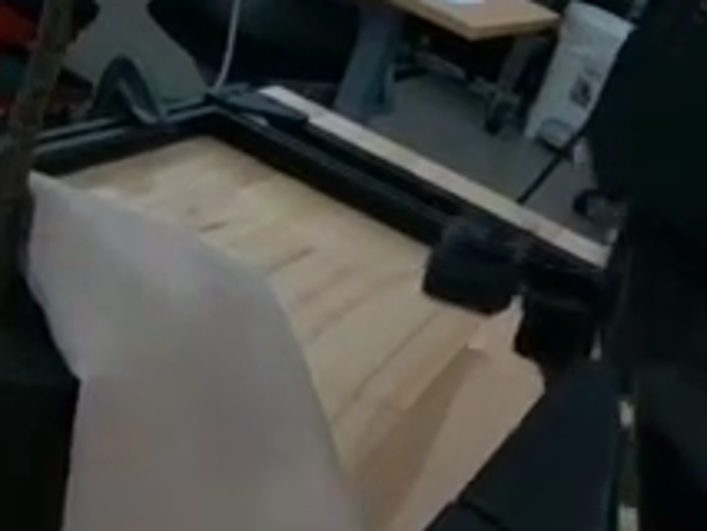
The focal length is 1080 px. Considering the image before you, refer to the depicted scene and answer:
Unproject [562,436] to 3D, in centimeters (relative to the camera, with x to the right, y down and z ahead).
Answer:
(1.7, 1.4, 8.5)

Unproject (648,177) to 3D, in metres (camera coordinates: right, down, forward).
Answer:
(0.083, -0.025, 0.291)

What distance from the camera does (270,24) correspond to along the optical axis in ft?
10.600

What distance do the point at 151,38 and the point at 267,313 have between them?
11.399ft

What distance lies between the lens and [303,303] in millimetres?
668

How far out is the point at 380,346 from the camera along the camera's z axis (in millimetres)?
648

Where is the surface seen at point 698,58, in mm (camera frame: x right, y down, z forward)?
(94, -57, 282)

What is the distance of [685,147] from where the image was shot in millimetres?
286

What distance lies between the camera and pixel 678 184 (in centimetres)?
28.8

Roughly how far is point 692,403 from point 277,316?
1.064 ft

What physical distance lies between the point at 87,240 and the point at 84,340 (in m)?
0.045

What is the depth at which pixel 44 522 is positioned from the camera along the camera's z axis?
0.364 meters

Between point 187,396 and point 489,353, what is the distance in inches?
15.05

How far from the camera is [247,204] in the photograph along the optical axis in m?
0.777

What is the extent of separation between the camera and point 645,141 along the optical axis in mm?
290

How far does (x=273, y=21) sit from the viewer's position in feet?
10.626
